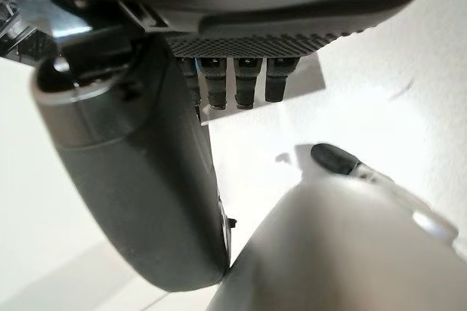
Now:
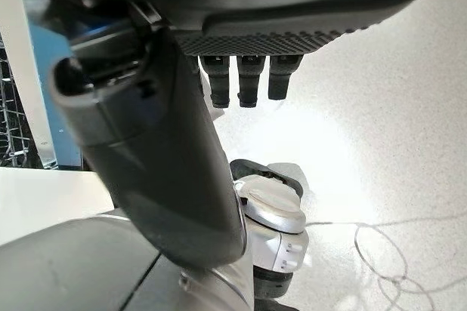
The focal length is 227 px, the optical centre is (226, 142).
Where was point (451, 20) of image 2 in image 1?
out of view
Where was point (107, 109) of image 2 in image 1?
on the gripper
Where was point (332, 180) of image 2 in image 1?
[431, 186]
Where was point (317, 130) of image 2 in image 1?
[434, 125]
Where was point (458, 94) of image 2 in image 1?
out of view
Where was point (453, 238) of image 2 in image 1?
out of view
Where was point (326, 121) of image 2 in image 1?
[450, 117]
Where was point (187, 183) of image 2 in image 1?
on the gripper
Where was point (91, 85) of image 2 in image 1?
on the gripper
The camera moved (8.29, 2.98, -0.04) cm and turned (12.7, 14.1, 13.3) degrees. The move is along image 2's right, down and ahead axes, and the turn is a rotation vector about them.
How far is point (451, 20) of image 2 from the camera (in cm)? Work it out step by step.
Same point in image 1: out of view, so can't triangulate
Estimated depth ~ 59.8 cm
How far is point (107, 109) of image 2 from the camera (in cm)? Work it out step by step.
Same point in image 1: it moves with the camera, so can't triangulate
Estimated depth ~ 4.6 cm
